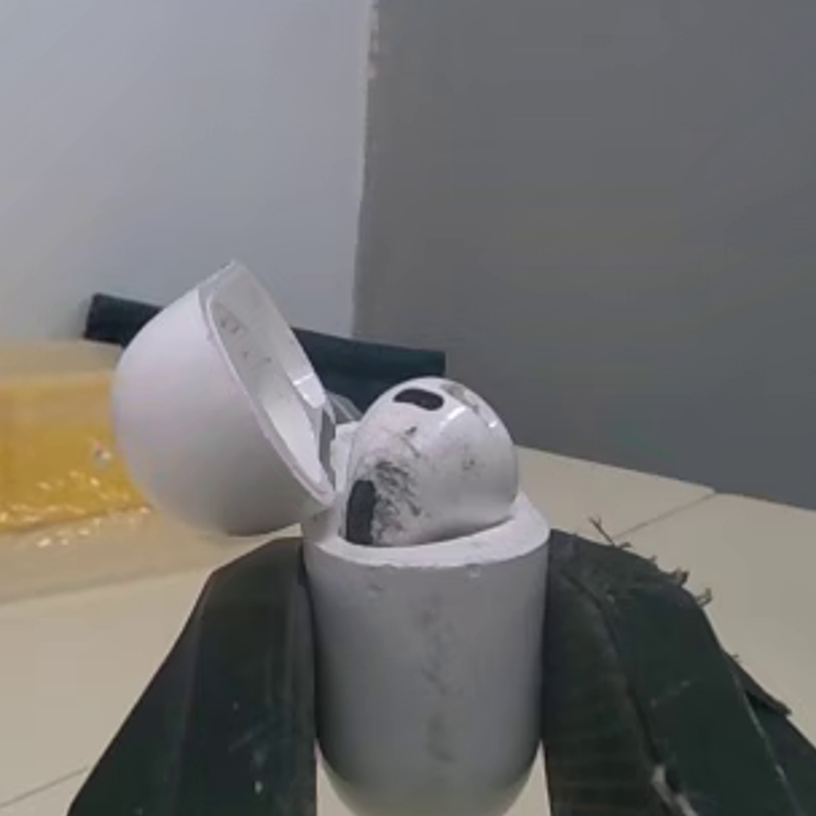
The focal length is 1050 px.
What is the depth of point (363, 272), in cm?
101.4
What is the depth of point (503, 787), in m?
0.085
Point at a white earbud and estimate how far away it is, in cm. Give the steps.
Location: (433, 473)
Edges: (347, 463), (516, 463)
Span in the image = 516 - 347 = 169 px
Real span ≈ 1.4 cm
Depth = focal length * real span / span in the image = 1050 * 1.4 / 169 = 8.7 cm
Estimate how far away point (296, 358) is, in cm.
9.2
